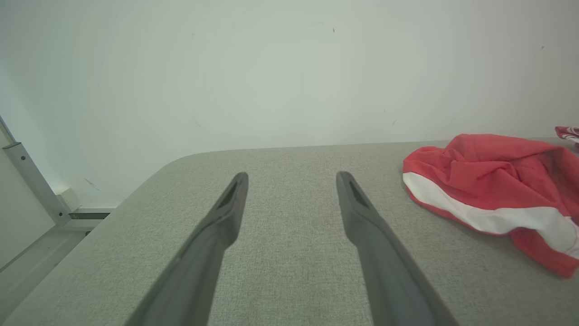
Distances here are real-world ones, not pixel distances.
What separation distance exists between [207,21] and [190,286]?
0.664 m

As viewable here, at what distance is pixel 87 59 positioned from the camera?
0.590 m

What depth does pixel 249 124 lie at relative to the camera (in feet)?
2.165

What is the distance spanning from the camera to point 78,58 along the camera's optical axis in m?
0.588

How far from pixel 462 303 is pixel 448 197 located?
130 millimetres

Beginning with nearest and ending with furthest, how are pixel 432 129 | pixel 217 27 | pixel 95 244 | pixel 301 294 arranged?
pixel 301 294 → pixel 95 244 → pixel 217 27 → pixel 432 129

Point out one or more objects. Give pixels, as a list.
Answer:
- grey metal rail [37, 181]

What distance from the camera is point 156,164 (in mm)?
731

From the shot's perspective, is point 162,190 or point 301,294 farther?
point 162,190

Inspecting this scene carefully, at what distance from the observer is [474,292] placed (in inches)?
7.76

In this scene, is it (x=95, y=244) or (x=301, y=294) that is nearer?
(x=301, y=294)

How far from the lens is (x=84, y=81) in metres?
0.617

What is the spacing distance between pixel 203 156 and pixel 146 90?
1.053 feet

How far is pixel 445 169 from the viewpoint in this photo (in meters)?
0.301

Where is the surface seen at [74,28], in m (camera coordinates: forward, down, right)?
(0.554, -0.391, -0.578)

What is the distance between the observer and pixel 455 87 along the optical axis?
595 millimetres

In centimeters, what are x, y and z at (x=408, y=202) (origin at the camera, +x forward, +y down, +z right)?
(29.6, 4.1, 16.2)

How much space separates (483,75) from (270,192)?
681 millimetres
